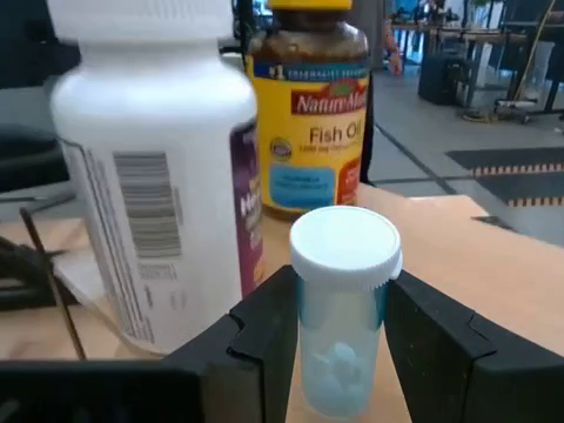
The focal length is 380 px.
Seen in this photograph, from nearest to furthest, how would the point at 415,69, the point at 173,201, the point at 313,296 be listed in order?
the point at 313,296 < the point at 173,201 < the point at 415,69

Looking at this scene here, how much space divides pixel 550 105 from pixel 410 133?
5.175 ft

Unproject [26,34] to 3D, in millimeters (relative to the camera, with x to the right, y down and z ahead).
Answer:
(-2345, -1630, 3642)

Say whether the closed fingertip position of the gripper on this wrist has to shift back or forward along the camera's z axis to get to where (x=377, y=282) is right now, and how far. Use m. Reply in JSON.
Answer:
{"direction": "back", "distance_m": 0.019}

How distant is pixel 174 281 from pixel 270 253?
8.6cm

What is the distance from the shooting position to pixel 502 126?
12.012 feet

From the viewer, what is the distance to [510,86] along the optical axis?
3954 millimetres

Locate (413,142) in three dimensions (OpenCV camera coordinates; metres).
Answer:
(1.174, -0.614, 3.325)

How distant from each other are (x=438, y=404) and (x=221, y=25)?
0.113 metres

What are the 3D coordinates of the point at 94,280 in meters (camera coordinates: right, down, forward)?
(-0.092, 0.034, 0.194)

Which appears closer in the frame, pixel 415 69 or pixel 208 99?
pixel 208 99

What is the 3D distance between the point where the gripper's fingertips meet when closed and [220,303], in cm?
5.7

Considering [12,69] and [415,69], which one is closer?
[12,69]

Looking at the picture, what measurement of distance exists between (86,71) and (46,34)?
4.447m

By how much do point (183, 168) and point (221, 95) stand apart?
2.5 cm

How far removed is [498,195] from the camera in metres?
2.400

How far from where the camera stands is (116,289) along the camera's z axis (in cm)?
14.2

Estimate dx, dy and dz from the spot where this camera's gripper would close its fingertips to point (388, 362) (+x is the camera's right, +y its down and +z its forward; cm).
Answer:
(2.4, 4.0, 3.7)

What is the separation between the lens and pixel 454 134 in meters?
3.489

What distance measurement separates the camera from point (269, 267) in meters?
0.204

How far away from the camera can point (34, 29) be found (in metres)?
3.640

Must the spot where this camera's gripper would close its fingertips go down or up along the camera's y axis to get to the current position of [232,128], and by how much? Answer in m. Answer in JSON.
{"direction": "up", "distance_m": 0.044}

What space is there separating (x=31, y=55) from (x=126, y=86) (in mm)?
4520

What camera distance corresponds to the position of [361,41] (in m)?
0.211

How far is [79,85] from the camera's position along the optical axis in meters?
0.113

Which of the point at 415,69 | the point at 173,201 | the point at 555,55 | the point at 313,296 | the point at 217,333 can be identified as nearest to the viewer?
the point at 217,333

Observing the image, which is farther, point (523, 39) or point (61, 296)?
point (523, 39)
